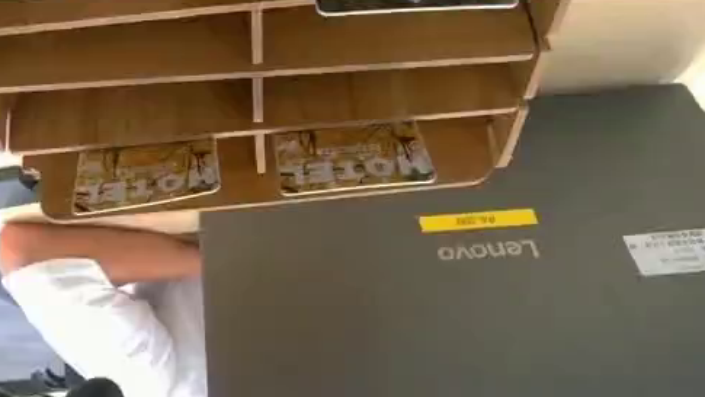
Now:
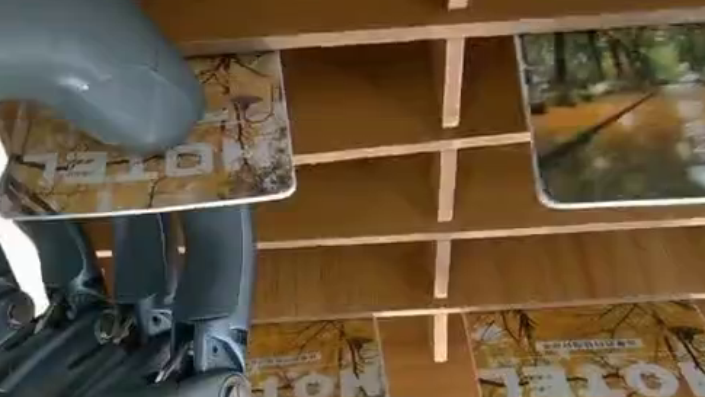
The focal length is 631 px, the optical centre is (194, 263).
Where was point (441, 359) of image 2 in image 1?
[261, 171]
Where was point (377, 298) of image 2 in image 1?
[216, 124]
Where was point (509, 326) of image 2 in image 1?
[302, 141]
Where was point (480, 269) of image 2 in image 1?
[284, 104]
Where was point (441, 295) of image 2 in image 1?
[258, 120]
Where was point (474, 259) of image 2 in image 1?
[281, 98]
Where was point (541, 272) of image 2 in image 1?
[323, 104]
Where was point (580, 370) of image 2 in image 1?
[341, 163]
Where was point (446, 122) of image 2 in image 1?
out of view
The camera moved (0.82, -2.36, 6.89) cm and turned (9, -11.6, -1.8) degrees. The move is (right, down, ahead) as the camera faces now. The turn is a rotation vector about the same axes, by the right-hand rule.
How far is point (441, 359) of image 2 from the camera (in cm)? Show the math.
Match in image 1: (261, 171)
Lens distortion: small
Without the rotation = (261, 171) rotated by (-9, 11.6, 1.8) degrees = (395, 274)
Shift in y = 274 − 359 = -85 px
Pixels from centre = 274 − 263 = 11 px
Depth = (focal length × move down − pixels from centre × move ahead) ÷ shift = (631 × (-2.36) − 11 × 6.89) ÷ (-85) = (-1489.16 − 75.79) ÷ (-85) = -1564.95 ÷ (-85) = 18.4 cm
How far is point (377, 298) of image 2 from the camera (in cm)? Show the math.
Match in image 1: (216, 124)
Lens distortion: small
Without the rotation = (216, 124) rotated by (-9, 11.6, 1.8) degrees = (348, 226)
Shift in y = 226 − 298 = -72 px
Pixels from centre = 226 − 263 = -37 px
Depth = (focal length × move down − pixels from centre × move ahead) ÷ shift = (631 × (-2.36) − (-37) × 6.89) ÷ (-72) = (-1489.16 − (-254.93)) ÷ (-72) = -1234.23 ÷ (-72) = 17.1 cm
